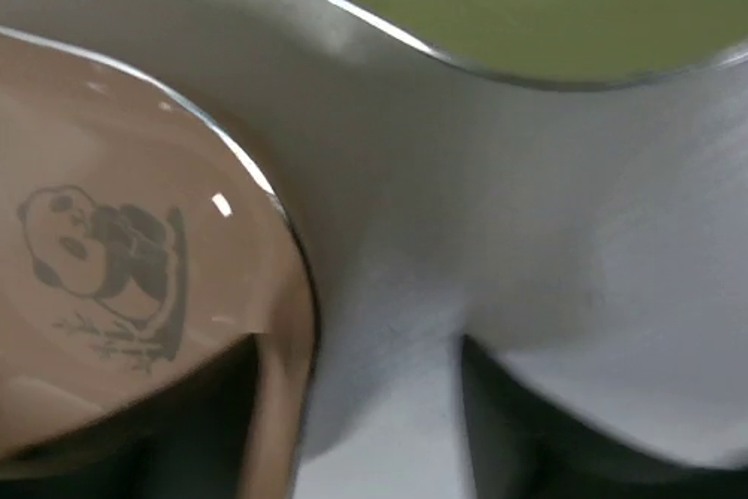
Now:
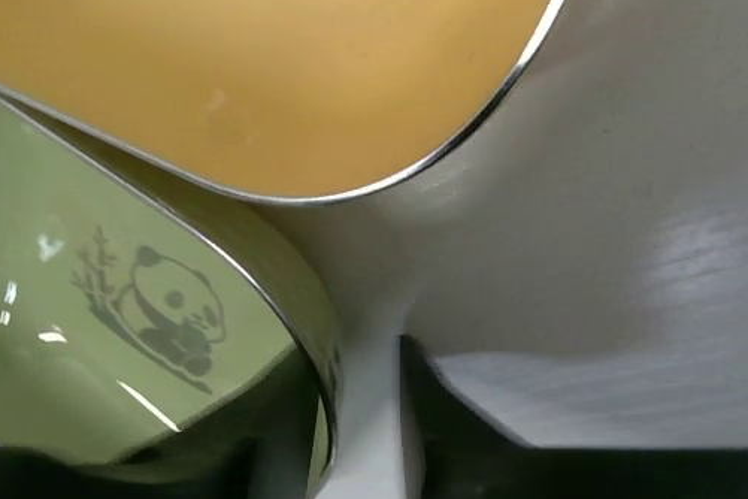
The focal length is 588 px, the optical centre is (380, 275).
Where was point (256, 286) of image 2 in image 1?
moved
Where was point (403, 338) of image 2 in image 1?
on the gripper
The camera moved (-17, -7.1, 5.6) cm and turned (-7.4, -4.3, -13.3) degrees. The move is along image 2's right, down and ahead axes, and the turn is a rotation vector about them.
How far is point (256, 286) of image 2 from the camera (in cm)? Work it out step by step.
Match in image 1: it moved, so can't triangulate
Depth by eye ~ 11.0 cm
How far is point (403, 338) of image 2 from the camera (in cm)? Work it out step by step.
Match in image 1: it moves with the camera, so can't triangulate
Depth by eye ~ 14.3 cm
